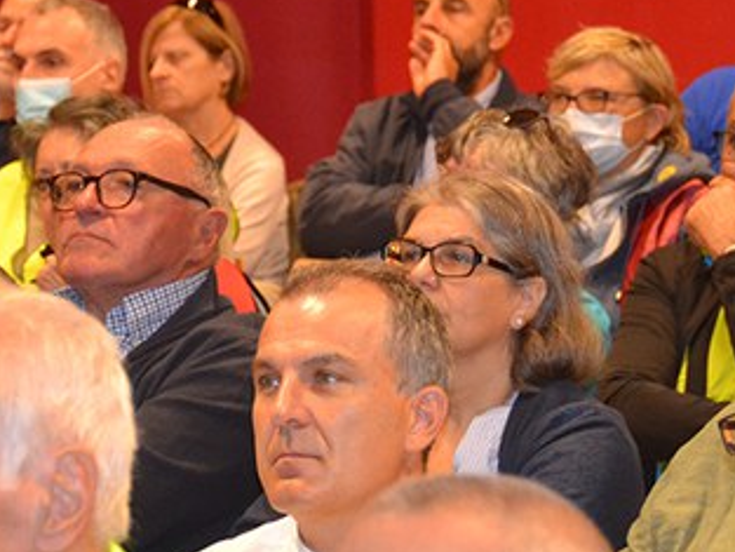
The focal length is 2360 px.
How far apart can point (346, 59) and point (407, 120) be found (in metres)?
1.35

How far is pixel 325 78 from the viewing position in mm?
6765

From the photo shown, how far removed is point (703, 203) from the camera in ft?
14.3

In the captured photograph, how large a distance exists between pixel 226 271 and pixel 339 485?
1341mm

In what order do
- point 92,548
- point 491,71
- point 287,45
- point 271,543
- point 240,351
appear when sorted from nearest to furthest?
1. point 92,548
2. point 271,543
3. point 240,351
4. point 491,71
5. point 287,45

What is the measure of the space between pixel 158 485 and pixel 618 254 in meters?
1.49

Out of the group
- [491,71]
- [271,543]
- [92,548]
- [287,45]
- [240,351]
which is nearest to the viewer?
[92,548]

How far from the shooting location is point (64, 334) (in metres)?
2.13

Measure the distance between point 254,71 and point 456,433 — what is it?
3.38 metres

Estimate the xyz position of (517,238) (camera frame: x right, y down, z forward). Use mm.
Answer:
(236, -59, 3741)

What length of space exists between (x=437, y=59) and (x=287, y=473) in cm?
253

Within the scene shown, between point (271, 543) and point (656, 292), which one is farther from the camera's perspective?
point (656, 292)

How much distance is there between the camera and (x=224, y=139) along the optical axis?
5.66 m

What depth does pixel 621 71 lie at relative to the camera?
16.1 feet

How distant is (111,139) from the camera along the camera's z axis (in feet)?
13.5

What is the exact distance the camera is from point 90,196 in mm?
4042

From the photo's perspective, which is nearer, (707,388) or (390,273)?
(390,273)

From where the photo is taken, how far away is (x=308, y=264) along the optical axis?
3.61 m

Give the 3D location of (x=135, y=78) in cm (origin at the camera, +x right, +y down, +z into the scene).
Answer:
(-72, -61, 728)

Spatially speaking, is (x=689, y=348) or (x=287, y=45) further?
(x=287, y=45)

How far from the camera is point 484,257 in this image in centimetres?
371

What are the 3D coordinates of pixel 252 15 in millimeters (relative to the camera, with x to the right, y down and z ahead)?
(-332, -750, 6801)

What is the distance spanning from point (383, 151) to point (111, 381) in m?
3.33
